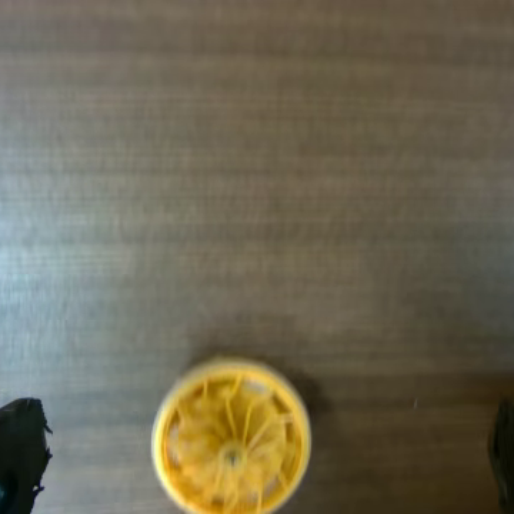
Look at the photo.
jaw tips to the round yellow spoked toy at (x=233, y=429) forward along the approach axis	1.5 inches.
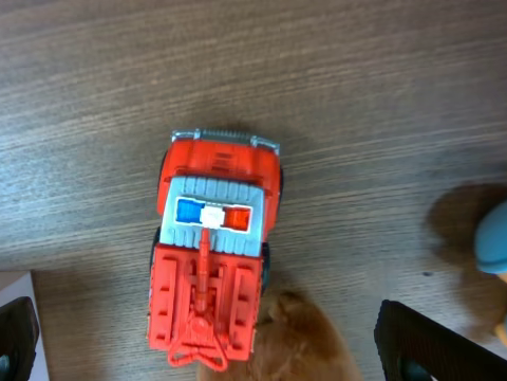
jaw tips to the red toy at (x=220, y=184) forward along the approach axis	2.1 inches.
